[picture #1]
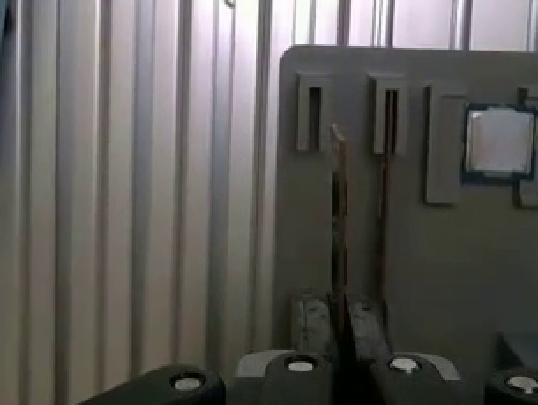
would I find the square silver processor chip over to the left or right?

right

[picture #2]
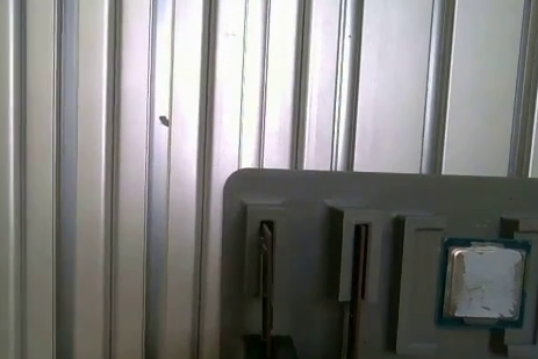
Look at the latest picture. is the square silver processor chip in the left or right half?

right

